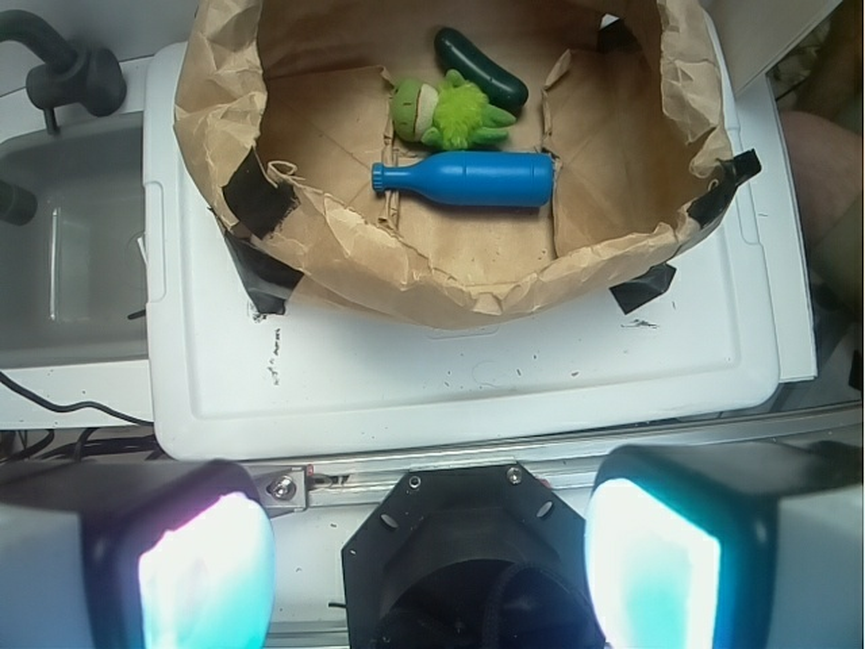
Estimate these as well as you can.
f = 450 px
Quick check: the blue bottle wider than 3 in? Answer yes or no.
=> no
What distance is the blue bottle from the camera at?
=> 10.3 in
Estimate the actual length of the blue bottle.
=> 4.2 in
